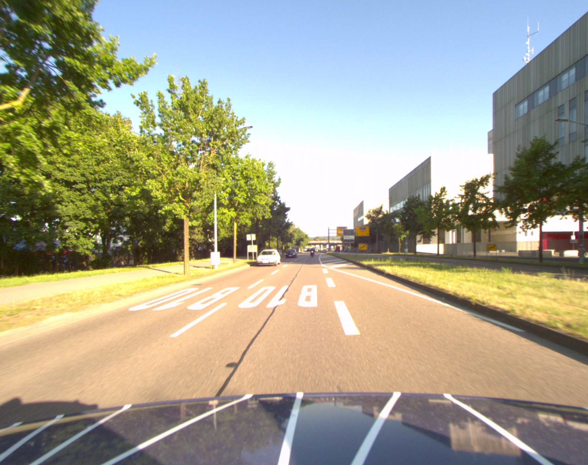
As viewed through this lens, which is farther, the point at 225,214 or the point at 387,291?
the point at 225,214

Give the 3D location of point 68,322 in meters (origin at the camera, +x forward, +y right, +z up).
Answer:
(6.51, -5.11, -2.05)

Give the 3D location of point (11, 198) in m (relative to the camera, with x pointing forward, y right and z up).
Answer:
(16.13, -15.42, 1.82)

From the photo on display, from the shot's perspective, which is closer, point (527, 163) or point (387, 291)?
point (387, 291)

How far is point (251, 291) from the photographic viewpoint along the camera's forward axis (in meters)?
11.0

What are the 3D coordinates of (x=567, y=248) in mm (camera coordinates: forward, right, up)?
(28525, 27871, -1684)

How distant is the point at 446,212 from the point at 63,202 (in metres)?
37.4

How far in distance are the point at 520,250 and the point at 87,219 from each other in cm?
4501

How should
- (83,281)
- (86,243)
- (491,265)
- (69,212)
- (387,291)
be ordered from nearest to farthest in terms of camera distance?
(387,291) < (83,281) < (69,212) < (86,243) < (491,265)

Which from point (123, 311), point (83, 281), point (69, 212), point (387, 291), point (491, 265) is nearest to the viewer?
point (123, 311)

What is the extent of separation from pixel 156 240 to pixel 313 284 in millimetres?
24457

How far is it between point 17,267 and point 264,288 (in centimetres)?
1953

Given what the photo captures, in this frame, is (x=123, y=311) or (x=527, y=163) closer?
(x=123, y=311)

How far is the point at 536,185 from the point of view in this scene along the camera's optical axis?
21.5 m

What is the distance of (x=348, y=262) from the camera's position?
27.6m

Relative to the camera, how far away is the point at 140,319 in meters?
7.08

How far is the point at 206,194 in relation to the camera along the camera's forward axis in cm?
1565

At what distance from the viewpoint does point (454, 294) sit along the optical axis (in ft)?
25.8

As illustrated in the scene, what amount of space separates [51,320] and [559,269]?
27.8 meters

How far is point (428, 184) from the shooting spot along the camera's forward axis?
214ft

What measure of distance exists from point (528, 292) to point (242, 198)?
23360 millimetres

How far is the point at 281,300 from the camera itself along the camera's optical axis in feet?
29.2

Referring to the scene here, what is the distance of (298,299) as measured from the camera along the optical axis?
917cm
